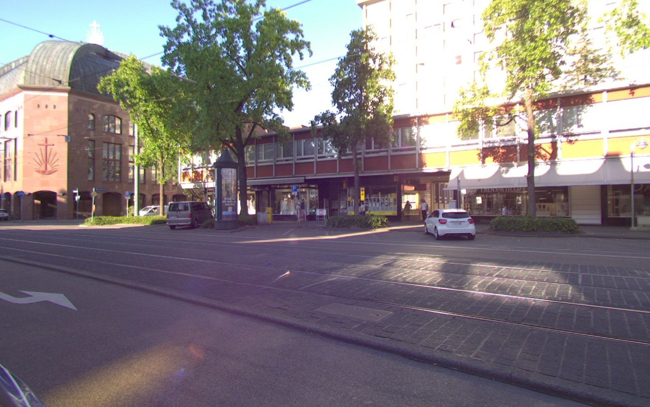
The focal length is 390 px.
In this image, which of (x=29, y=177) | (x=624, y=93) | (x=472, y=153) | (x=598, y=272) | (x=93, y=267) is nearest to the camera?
(x=598, y=272)

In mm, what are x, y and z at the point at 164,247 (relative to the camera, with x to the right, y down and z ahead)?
(-5598, 1504, 13559)

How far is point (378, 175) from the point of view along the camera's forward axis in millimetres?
30121

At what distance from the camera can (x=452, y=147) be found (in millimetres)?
27984

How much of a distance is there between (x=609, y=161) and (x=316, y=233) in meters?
17.4

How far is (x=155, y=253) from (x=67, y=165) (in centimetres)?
4701

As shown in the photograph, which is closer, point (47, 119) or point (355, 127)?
point (355, 127)

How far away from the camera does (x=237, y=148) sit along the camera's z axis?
31.3m

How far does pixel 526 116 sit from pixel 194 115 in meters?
24.1

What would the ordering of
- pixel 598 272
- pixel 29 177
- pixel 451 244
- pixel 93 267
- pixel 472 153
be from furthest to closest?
pixel 29 177, pixel 472 153, pixel 451 244, pixel 93 267, pixel 598 272

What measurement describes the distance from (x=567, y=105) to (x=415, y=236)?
12.5m

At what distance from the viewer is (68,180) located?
162 ft

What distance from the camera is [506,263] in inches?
362

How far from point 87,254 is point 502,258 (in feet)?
40.7

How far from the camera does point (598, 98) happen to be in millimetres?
22266

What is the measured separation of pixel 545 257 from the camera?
11301 mm

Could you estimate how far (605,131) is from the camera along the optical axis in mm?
22103

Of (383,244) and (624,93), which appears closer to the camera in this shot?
(383,244)

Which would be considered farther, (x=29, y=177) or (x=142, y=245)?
(x=29, y=177)

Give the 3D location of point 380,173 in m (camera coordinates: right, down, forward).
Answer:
(4.34, -2.28, 29.98)

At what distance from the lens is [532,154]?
20.6 metres

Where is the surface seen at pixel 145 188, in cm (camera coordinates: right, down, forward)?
(-2700, -216, 5831)

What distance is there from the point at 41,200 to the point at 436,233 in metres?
56.8
